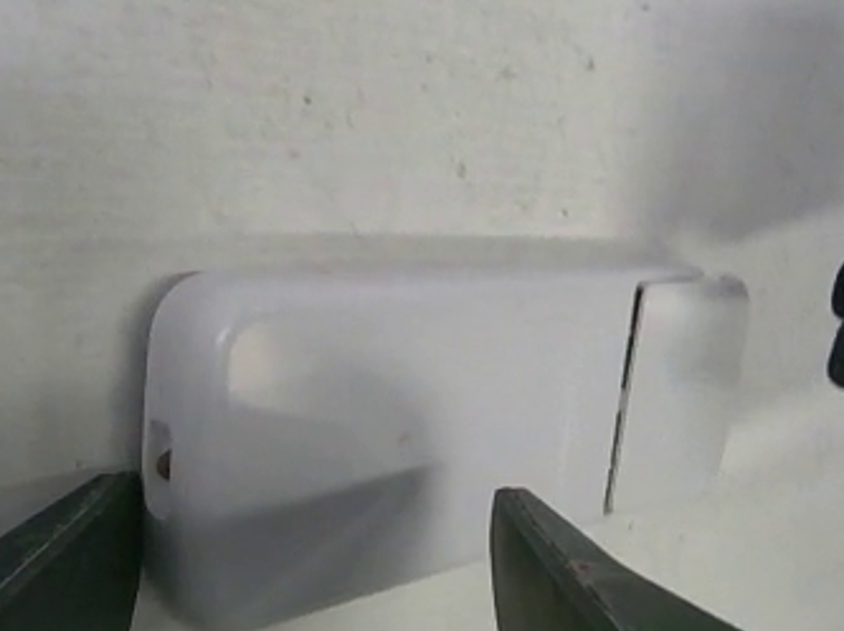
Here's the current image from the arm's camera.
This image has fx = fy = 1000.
Which direction and how far sideways to align the fingertips with the spot seen at column 424, row 401? Answer in millimetres. -> right by 18 mm
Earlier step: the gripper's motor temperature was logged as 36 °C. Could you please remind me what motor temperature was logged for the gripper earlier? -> 36 °C
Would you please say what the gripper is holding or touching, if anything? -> Nothing clearly held; its open fingers are around a white object
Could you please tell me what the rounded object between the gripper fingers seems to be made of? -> Smooth, glossy plastic
Please estimate how far the spot seen at column 424, row 401 lies ahead of the gripper tips along its pointing axis. Answer in millimetres. -> about 19 mm
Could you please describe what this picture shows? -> A white, rounded rectangular object with a dark seam near one end lies on a pale, speckled surface, with two dark gripper fingers reaching in from the bottom of the view.
